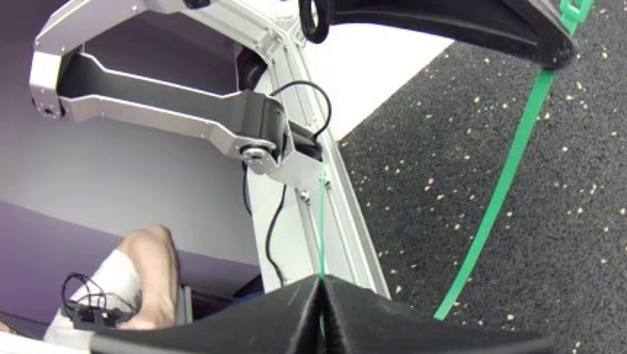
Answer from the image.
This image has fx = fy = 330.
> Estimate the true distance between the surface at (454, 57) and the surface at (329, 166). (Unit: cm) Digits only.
21.8
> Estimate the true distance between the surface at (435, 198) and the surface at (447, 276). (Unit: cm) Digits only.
8.3
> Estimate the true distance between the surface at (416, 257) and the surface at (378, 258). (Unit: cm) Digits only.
5.0
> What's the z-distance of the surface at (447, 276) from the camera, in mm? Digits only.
296
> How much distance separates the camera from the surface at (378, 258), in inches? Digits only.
14.3
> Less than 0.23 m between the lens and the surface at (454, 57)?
no
